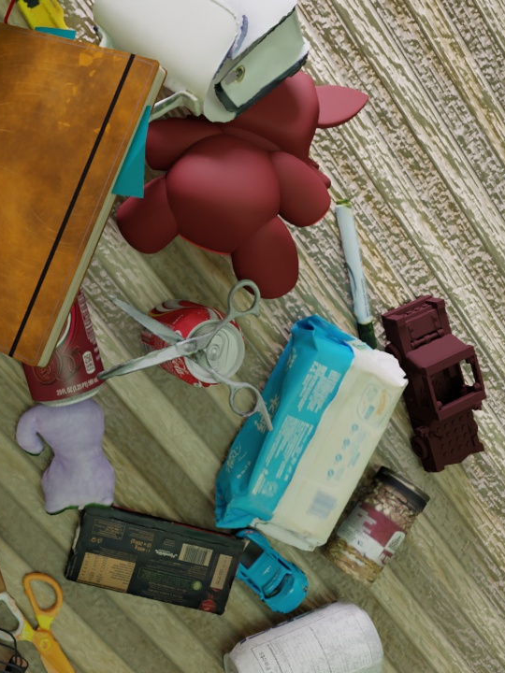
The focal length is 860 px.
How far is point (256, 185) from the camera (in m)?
0.637
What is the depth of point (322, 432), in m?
0.754
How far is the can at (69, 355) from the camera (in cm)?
69.6
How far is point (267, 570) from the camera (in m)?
0.795
